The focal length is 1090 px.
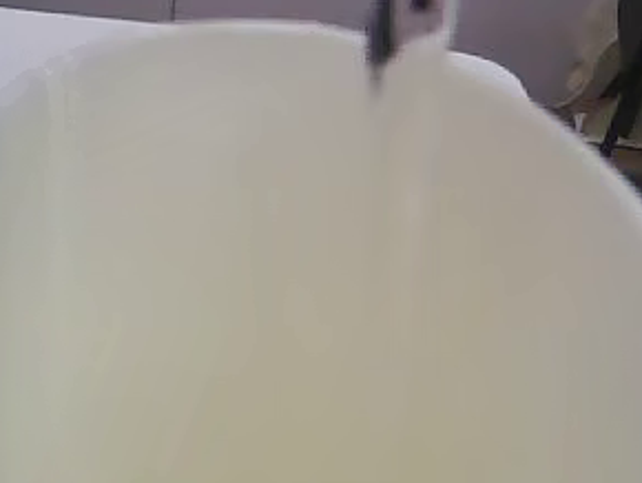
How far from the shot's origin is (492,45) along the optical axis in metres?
1.916

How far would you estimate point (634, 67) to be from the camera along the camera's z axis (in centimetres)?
149.2

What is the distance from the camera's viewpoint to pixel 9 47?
41.6cm

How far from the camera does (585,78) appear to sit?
1796 mm

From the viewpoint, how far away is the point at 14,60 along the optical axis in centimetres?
40.6

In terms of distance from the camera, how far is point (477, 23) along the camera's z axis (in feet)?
6.204
